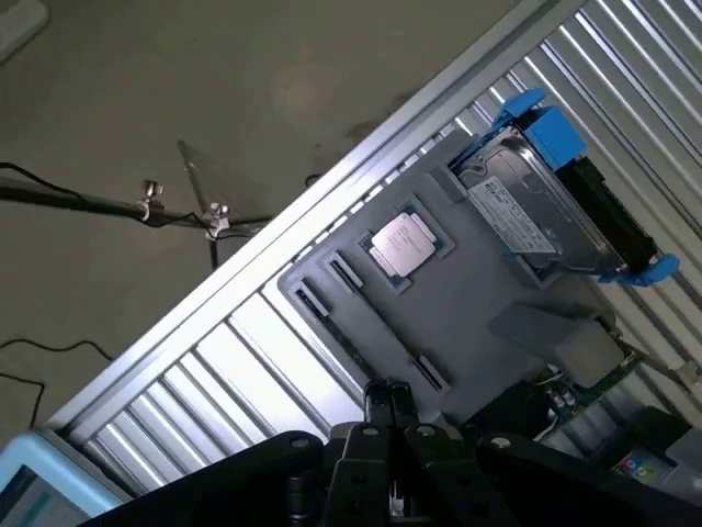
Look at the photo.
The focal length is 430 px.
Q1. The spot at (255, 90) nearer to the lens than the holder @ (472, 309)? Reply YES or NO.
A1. NO.

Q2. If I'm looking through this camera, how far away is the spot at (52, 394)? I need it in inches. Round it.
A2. 51 inches or so.

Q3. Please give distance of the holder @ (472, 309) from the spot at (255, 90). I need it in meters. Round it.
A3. Around 1.12 meters.

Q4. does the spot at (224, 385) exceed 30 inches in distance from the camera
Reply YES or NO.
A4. NO.

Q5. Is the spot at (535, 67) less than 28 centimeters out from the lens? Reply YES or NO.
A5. NO.

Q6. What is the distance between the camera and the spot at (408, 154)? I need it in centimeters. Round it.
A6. The depth is 37 centimeters.

